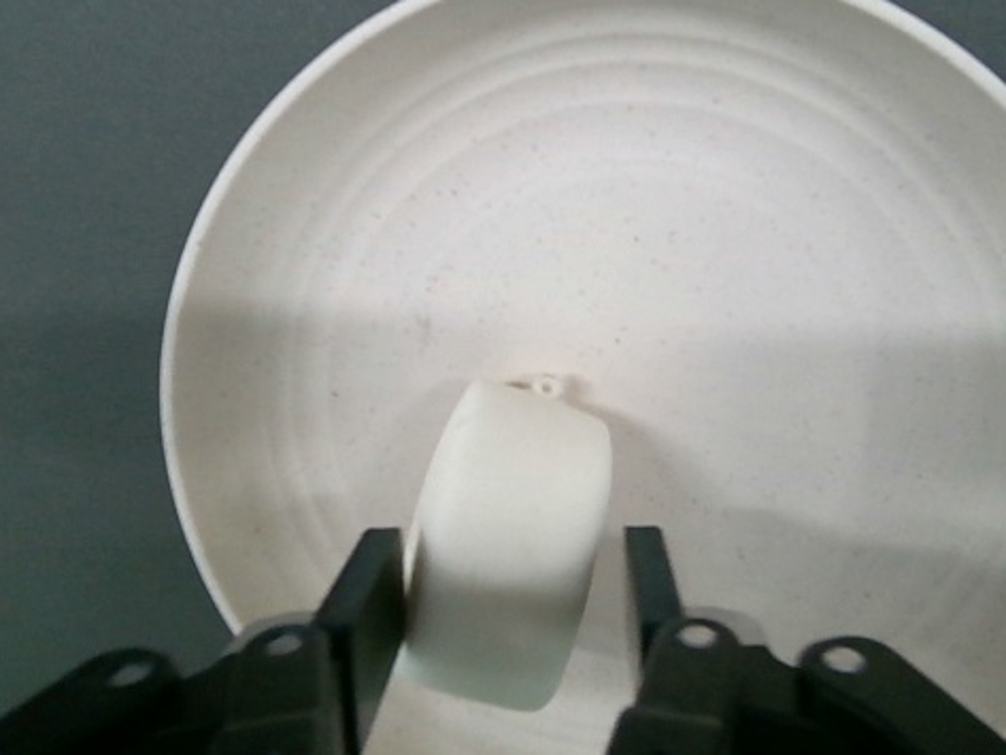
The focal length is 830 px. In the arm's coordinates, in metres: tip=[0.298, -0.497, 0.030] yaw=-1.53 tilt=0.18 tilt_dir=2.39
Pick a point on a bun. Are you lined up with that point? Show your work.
Bun: at (511, 549)
Where the gripper would land: (514, 607)
Gap right in the picture ≈ 0.002 m
Gap up in the picture ≈ 0.020 m
Picture right, in the arm's axes = (cos(yaw), sin(yaw)) = (cos(-1.53), sin(-1.53)) = (0.041, -0.999)
Picture up, in the arm's axes = (-sin(yaw), cos(yaw)) = (0.999, 0.041)
Move = gap right × picture right + gap up × picture up = 0.002 × (0.041, -0.999) + 0.020 × (0.999, 0.041) = (0.020, -0.001) m
New position = tip + move = (0.298, -0.497) + (0.020, -0.001) = (0.318, -0.498) m
Length of the move = √(0.020² + (-0.001)²) = 0.02002 m
Lined up (within 0.02 m)? 0.02002 ≥ 0.02, so no
